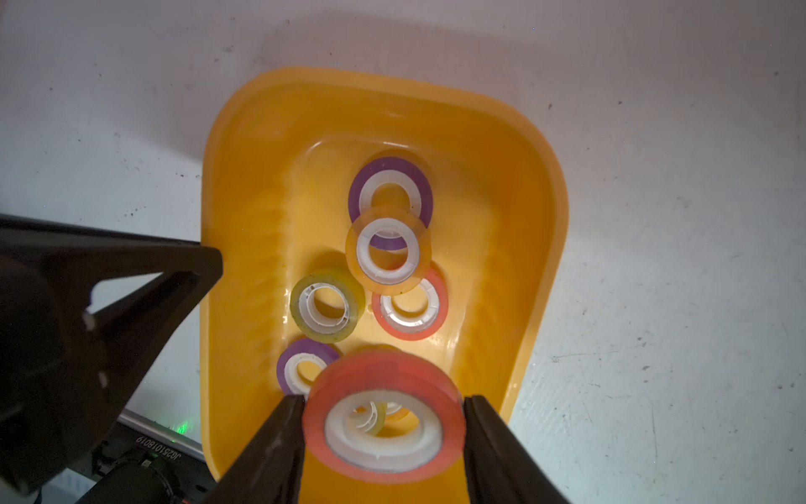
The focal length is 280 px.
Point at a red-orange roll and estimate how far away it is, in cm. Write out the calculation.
Pixel: (384, 371)
Edge pixels: (303, 416), (464, 416)
Span in the image = 464 − 303 = 161 px
True span ≈ 5.0 cm
Distance = focal length × true span / span in the image = 280 × 5.0 / 161 = 8.7 cm
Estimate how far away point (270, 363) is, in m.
0.216
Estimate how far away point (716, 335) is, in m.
0.177
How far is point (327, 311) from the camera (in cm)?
20.5
